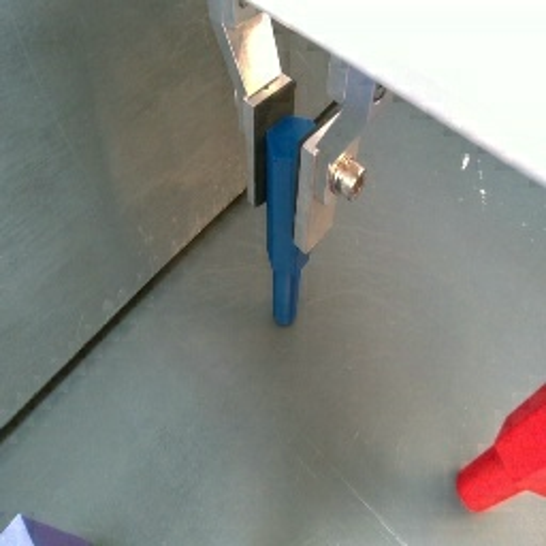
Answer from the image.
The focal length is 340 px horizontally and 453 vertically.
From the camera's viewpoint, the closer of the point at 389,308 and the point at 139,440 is the point at 139,440.
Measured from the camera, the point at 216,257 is 24 cm away.
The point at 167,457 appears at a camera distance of 17 cm.
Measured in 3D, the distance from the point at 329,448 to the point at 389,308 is 8 cm.
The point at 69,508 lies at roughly 16 cm from the camera.
